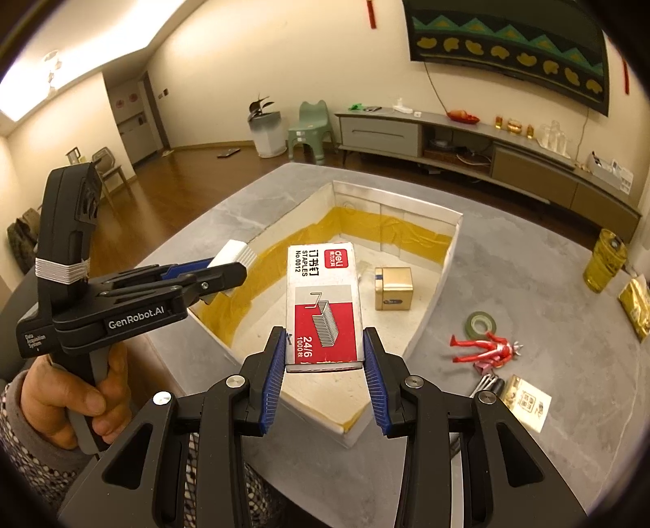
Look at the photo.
Q: Which one is closer up, the spot at x=220, y=137 or the spot at x=354, y=280?
A: spot at x=354, y=280
Q: Give a pixel on the staples, and its distance along the optical axis in inches.
A: x=323, y=302, 4.9 in
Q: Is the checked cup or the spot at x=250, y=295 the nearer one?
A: No checked cup in view
